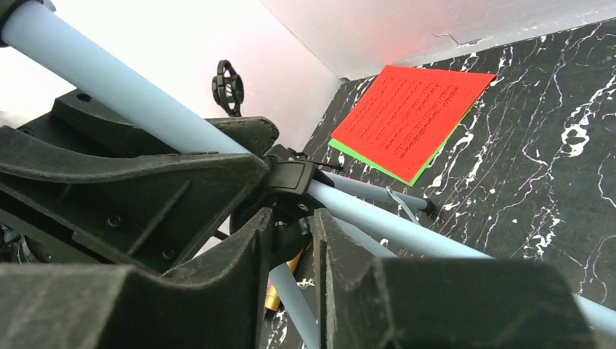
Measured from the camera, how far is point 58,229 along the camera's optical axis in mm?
146

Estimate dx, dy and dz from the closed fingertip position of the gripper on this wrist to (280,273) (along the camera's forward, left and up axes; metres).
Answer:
(0.027, 0.008, -0.036)

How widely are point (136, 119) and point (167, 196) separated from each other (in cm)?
3.5

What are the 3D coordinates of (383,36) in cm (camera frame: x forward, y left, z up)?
(65.1, -15.6, 29.3)

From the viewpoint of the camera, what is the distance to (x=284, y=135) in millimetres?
821

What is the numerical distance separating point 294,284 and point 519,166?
0.327 m

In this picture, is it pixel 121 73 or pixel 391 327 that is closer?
pixel 391 327

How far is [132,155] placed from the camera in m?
0.182

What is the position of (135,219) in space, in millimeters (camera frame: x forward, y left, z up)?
(149, 82, -20)

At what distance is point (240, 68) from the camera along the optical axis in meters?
0.747

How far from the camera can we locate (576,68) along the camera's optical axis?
15.11 inches

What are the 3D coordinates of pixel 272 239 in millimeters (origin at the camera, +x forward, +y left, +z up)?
(144, 16, -28)

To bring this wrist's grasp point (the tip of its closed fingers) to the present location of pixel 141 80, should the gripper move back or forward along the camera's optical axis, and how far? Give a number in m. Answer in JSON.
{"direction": "back", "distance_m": 0.022}

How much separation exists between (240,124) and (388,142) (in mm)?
452

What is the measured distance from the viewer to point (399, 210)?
47.0cm

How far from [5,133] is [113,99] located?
0.183 ft

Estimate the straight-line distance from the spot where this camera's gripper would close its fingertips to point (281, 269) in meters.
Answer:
0.043

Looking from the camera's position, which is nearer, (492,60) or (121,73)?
(121,73)

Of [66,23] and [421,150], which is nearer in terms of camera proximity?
[66,23]

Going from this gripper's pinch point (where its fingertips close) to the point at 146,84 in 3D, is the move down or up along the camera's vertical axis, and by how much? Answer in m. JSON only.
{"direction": "up", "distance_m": 0.056}

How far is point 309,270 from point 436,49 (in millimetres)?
478

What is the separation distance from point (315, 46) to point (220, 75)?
14.34 inches

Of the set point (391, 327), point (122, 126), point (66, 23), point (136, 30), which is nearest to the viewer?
point (391, 327)

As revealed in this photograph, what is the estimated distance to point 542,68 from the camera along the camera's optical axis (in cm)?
42.0

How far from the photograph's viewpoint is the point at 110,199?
0.143 metres

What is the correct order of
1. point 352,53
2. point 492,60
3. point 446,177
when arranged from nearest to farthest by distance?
point 446,177 → point 492,60 → point 352,53

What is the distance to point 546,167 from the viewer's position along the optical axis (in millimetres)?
348
